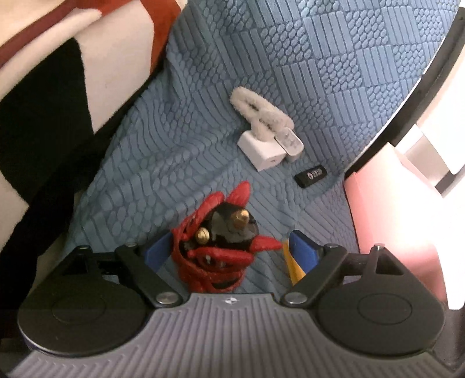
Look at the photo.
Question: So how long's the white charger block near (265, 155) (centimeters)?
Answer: ~6.3 cm

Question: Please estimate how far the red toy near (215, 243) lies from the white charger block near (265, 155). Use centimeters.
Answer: ~18.4 cm

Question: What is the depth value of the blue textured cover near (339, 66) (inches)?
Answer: ~10.0 in

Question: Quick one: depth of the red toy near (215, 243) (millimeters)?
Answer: ~128 mm

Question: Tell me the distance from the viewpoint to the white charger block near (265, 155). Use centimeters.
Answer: ~28.9 cm

